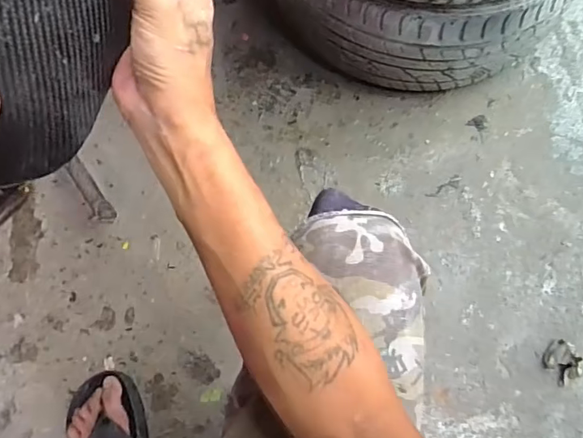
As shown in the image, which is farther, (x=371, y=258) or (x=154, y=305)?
(x=154, y=305)

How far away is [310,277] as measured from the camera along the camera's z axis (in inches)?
12.08

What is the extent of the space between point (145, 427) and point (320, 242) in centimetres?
57.1

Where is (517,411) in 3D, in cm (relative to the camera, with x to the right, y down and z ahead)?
(38.1, 32.4, 72.0)

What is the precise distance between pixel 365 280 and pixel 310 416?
103 mm

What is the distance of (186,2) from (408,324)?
10.88 inches

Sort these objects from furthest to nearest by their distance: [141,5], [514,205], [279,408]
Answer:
[514,205]
[279,408]
[141,5]

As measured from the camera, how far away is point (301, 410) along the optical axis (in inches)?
11.59

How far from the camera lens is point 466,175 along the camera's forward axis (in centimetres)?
83.0

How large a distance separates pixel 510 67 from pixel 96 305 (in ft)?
2.921

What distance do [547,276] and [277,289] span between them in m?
0.677

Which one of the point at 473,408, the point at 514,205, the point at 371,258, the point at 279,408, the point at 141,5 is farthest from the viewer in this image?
the point at 514,205

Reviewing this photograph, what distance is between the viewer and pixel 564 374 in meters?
0.719

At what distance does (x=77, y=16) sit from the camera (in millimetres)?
276

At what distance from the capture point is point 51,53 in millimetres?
271

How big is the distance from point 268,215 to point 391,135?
0.612 m

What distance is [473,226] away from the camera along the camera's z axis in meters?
0.801

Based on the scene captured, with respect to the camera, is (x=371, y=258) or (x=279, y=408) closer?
(x=279, y=408)

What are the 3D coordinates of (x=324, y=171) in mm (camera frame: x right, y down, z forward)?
(65, -88, 844)

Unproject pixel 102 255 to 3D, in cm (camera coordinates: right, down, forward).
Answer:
(-32.8, 6.4, 82.9)

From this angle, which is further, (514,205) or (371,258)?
(514,205)

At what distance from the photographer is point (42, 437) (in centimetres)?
76.3

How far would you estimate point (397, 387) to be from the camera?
34.5 cm
